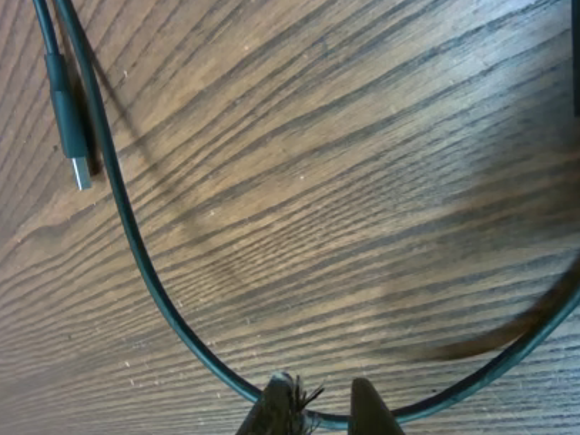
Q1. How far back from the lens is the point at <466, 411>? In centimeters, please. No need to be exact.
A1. 13

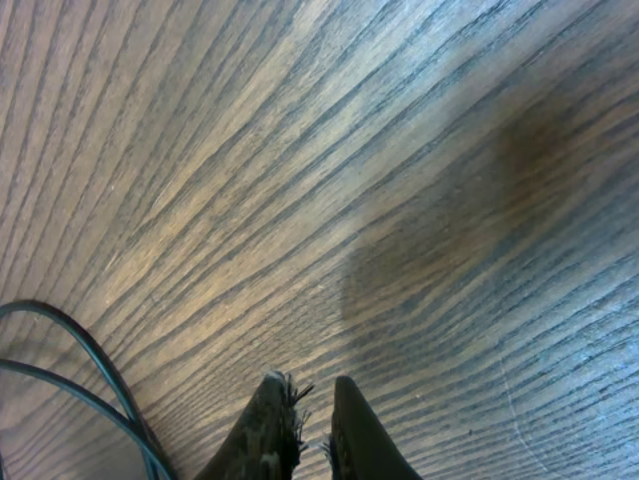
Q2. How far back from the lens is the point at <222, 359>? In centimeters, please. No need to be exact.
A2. 15

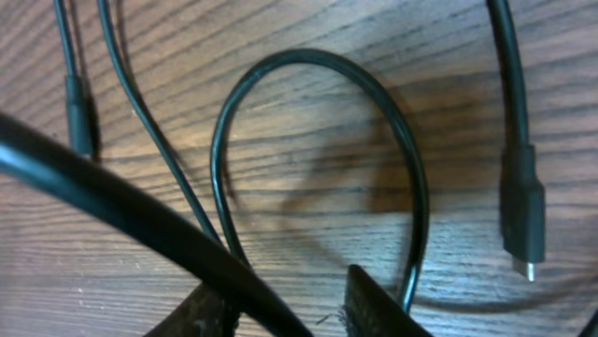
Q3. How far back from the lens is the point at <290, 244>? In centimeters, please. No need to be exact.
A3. 13

